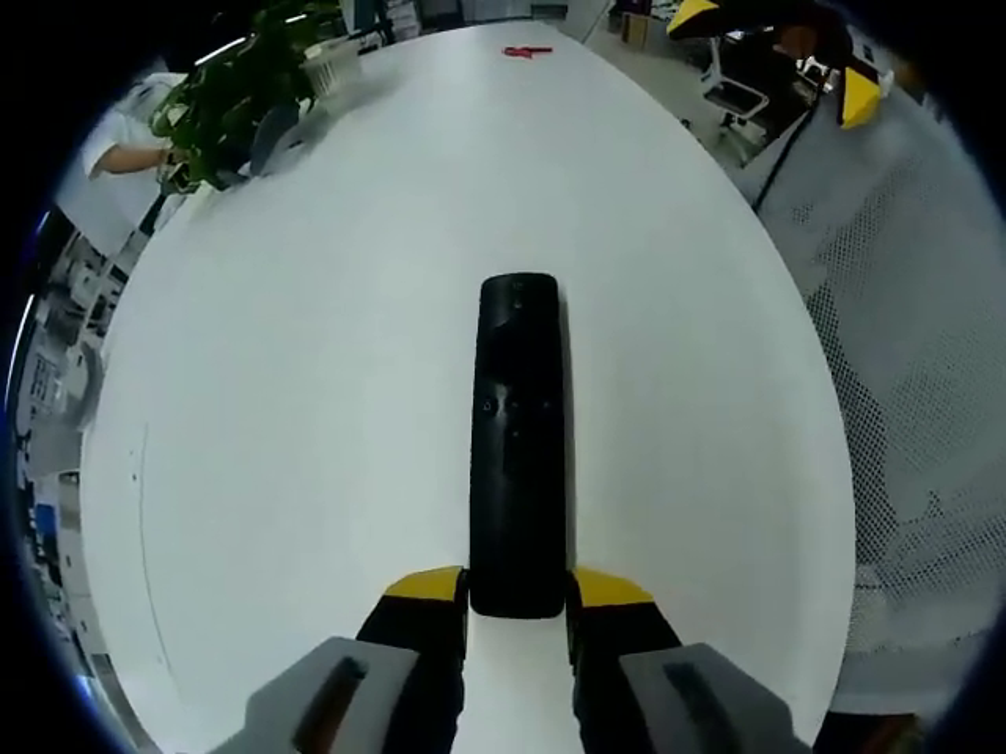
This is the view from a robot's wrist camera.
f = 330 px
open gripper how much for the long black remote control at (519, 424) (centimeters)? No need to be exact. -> About 3 centimeters.
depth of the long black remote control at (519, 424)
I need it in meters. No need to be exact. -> About 0.13 meters.
